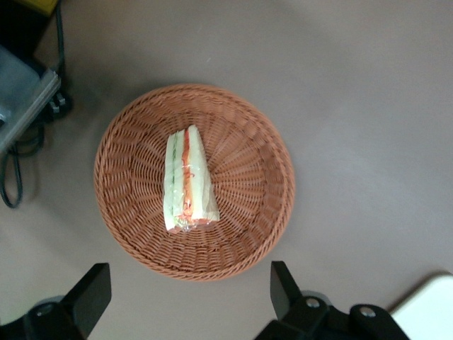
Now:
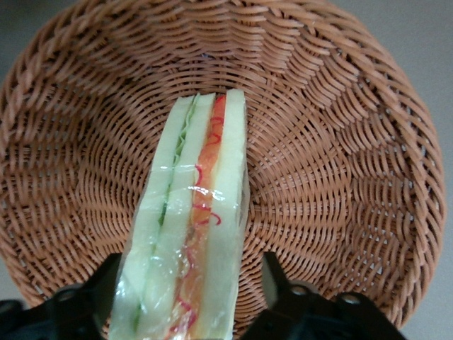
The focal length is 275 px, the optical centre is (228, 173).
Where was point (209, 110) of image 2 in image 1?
[183, 137]
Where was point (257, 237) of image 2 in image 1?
[222, 189]
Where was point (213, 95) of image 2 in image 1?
[183, 130]
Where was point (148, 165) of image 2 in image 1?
[164, 169]
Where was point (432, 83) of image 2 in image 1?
[279, 98]
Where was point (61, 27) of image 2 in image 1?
[118, 121]
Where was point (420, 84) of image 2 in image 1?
[274, 100]
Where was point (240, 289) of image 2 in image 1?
[224, 220]
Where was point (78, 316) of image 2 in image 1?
on the gripper
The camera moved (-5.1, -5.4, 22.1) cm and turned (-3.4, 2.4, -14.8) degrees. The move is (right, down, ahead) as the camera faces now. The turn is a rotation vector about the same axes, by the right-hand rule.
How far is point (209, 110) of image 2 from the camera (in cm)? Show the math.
In image 1: (183, 137)
Lens distortion: small
Without the rotation = (183, 137) rotated by (3.4, -2.4, 14.8) degrees = (184, 108)
Shift in x = 184 - 209 = -25 px
Pixels from centre = 184 - 228 = -44 px
Depth = (focal length * move right - pixels from centre * move ahead) / shift = (275 * (-5.1) - (-44) * 22.1) / (-25) = (-1402.5 - (-972.4)) / (-25) = -430.1 / (-25) = 17.2 cm
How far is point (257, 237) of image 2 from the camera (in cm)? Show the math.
In image 1: (222, 189)
Lens distortion: small
Without the rotation = (222, 189) rotated by (3.4, -2.4, 14.8) degrees = (209, 169)
Shift in y = 169 - 237 = -68 px
Pixels from centre = 169 - 173 = -4 px
Depth = (focal length * move down - pixels from centre * move ahead) / shift = (275 * (-5.4) - (-4) * 22.1) / (-68) = (-1485 - (-88.4)) / (-68) = -1396.6 / (-68) = 20.5 cm
